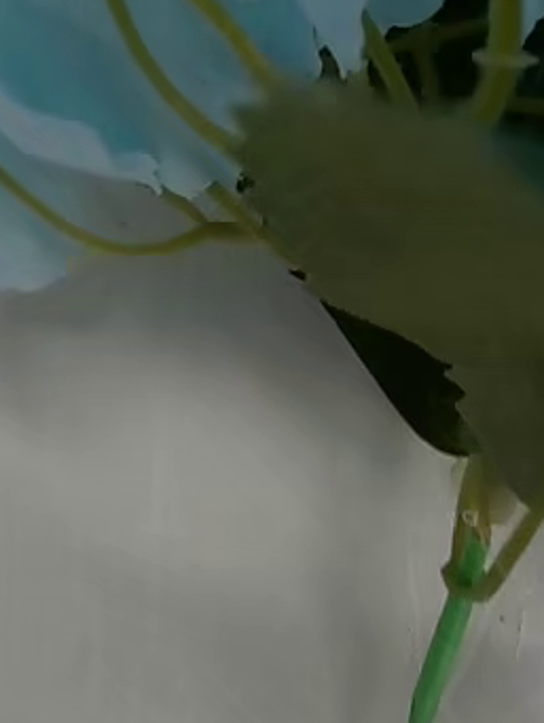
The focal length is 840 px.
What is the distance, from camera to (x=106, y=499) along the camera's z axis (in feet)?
0.398

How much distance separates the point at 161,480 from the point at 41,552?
0.074 feet

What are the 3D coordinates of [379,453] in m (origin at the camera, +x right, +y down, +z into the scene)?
(0.015, 0.013, 0.116)

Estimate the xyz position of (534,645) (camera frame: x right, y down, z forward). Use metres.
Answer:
(0.039, 0.042, 0.121)

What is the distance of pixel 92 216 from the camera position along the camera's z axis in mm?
110

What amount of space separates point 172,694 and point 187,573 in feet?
0.070

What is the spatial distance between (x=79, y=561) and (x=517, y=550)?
0.210ft

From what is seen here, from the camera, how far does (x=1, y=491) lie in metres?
0.123

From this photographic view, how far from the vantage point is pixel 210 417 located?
0.117m

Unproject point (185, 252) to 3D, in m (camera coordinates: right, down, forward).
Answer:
(-0.011, -0.014, 0.112)

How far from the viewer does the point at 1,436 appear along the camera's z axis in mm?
121

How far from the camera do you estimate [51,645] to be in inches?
5.06

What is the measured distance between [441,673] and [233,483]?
4.3 centimetres

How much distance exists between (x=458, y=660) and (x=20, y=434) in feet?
0.239

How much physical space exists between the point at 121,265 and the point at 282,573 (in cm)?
5.0

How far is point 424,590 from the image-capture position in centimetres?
12.0

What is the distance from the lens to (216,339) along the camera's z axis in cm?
11.4

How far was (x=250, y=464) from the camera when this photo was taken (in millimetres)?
118
